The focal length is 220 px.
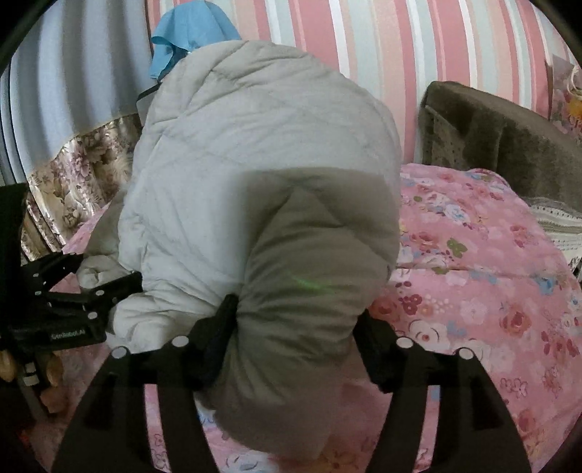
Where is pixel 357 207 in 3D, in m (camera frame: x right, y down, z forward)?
(0.028, -0.013, 0.093)

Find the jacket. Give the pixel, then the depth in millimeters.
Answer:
(254,175), 100 millimeters

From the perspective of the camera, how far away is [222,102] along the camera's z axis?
0.349 feet

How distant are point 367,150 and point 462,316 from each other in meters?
0.147

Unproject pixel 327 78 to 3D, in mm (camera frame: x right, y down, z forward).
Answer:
(22, -102, 114)

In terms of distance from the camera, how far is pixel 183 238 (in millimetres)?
119

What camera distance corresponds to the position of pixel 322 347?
0.081m

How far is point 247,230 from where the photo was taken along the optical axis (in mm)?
106

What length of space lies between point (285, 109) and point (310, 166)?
0.038 meters

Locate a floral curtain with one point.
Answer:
(83, 171)

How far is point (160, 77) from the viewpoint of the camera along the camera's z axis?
57.2cm

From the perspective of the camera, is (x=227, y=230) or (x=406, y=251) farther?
(x=406, y=251)

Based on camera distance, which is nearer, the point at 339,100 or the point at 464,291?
the point at 339,100

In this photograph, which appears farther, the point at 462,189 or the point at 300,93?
the point at 462,189

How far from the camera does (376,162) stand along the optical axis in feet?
0.345

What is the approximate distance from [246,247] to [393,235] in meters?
0.071

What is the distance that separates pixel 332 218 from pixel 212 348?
0.071 meters

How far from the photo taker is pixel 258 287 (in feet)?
0.306

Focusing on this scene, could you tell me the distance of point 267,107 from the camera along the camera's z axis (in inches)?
4.07
